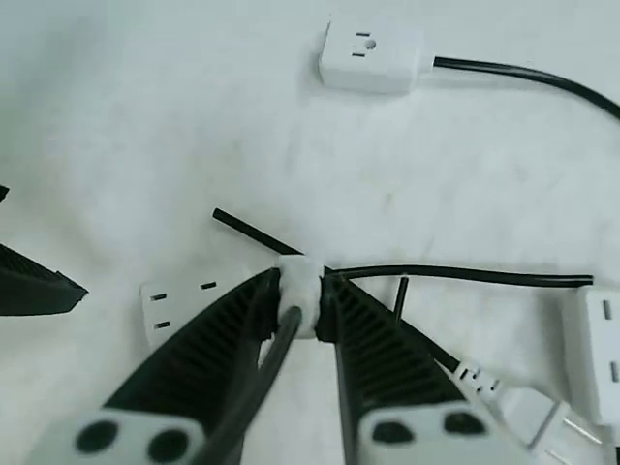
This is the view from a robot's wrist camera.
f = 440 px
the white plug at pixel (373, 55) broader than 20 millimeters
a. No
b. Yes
b
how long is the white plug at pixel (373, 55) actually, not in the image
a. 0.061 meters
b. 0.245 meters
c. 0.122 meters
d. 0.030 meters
a
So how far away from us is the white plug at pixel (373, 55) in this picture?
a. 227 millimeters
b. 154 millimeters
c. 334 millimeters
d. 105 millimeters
a
